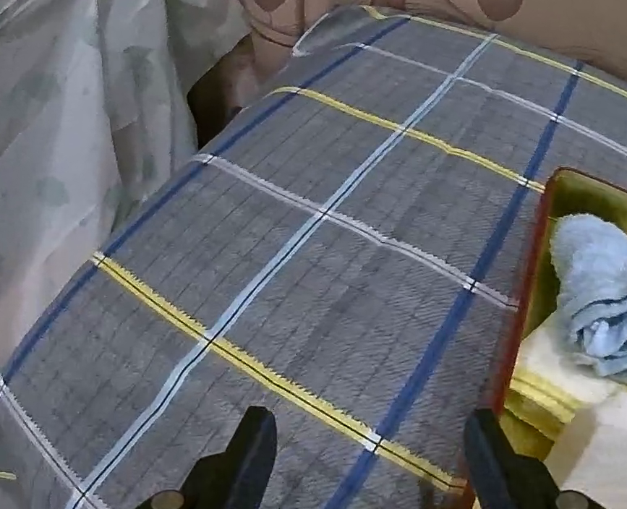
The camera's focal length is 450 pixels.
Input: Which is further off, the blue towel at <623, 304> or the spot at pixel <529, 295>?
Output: The spot at pixel <529, 295>.
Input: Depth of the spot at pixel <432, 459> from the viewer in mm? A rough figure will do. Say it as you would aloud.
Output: One hundred eighty-seven millimetres.
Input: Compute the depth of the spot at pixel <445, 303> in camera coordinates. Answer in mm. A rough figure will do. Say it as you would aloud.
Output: Two hundred forty millimetres.
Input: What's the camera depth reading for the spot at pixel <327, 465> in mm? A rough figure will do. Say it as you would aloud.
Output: One hundred ninety millimetres.
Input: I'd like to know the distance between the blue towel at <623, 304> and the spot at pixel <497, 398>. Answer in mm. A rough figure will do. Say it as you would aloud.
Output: Seventy-three millimetres.
